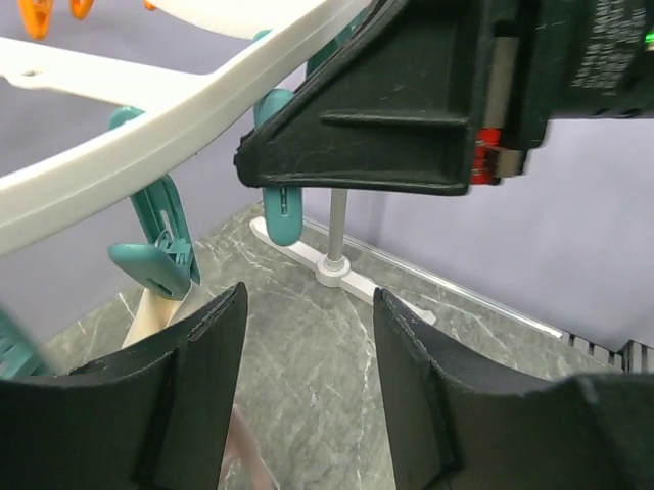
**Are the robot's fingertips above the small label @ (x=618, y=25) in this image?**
no

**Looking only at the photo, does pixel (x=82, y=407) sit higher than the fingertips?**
no

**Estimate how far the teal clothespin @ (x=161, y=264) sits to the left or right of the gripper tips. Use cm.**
left 5.0 cm

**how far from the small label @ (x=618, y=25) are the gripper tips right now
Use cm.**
13.4 cm

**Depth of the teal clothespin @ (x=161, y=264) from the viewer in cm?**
13.7 cm

